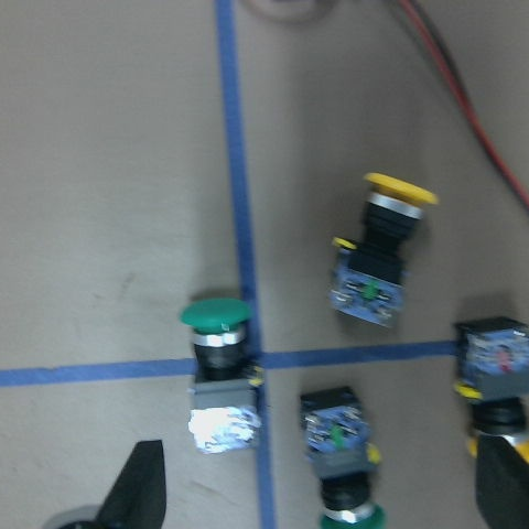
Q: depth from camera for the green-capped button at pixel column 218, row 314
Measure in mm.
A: 269 millimetres
